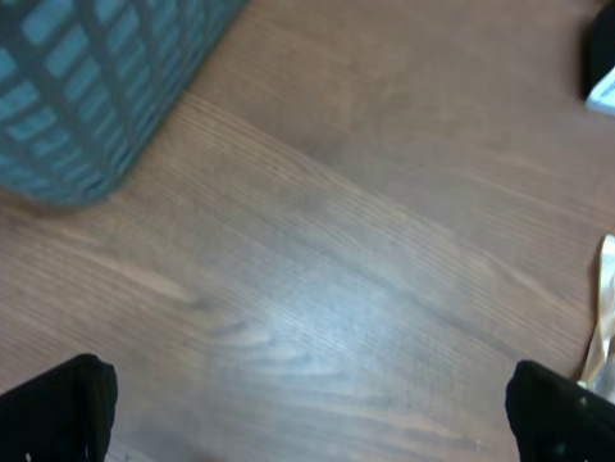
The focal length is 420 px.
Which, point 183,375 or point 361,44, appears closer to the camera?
point 183,375

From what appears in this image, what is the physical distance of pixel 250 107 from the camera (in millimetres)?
402

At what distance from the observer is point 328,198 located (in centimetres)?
39.0

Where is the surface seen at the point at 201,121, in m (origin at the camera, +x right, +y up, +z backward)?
(-0.099, 0.103, -0.390)

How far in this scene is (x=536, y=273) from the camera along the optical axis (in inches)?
15.90

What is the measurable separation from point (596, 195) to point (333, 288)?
12.16 inches

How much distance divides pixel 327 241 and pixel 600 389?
0.287 metres

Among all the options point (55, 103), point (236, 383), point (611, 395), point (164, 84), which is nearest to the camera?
point (55, 103)

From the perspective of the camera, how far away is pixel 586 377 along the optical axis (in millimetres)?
382

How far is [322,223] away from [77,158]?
20.4 cm

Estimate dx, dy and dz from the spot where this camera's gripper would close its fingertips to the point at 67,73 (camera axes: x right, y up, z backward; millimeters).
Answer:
(-112, 108, -99)

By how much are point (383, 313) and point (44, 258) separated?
28.8cm

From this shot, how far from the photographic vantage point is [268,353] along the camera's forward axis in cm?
34.4

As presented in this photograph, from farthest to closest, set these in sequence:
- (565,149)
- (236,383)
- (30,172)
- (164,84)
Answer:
(565,149) → (236,383) → (164,84) → (30,172)

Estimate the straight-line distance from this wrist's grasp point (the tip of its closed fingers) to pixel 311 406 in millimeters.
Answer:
267

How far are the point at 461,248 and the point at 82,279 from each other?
337 mm

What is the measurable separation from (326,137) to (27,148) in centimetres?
25.7

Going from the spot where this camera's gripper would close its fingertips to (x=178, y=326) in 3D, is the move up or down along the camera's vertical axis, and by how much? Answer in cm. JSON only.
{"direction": "down", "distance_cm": 4.4}

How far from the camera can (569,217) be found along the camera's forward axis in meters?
0.428

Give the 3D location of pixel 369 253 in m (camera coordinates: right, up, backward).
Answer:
(0.057, -0.021, -0.382)

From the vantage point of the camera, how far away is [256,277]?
0.359 metres

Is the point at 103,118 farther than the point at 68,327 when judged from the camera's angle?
No

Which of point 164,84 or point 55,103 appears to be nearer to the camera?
point 55,103

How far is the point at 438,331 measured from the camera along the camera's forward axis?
0.372m

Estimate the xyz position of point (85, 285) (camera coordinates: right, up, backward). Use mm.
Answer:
(-180, -44, -335)

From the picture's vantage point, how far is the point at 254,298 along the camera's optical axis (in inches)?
13.95

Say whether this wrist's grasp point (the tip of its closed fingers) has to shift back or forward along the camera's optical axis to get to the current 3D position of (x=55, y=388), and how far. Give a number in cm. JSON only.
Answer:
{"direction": "back", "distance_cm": 1.8}
